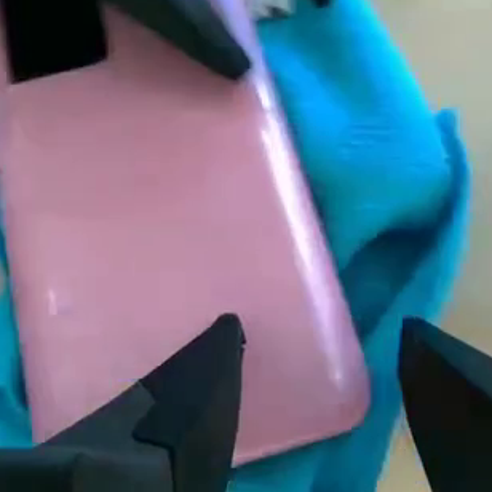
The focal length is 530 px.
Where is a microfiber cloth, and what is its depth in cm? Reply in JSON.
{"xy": [380, 154], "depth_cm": 12.3}
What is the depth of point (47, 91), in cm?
12.7
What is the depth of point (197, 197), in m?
0.117
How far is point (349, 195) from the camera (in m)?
0.121
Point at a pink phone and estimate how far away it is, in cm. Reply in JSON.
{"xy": [165, 235], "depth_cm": 11.6}
